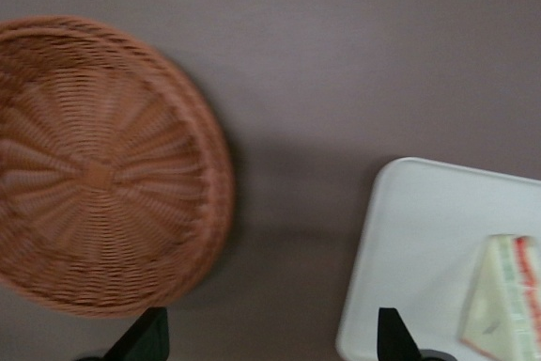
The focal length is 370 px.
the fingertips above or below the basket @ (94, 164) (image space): Below
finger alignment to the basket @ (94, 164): Left: 0.206 meters, then up: 0.049 meters
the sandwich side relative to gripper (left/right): Right
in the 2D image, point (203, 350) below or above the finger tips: Below
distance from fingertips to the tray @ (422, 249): 0.298 meters
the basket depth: 0.381 meters
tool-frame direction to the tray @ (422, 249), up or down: Down
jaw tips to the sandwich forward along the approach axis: 0.191 meters
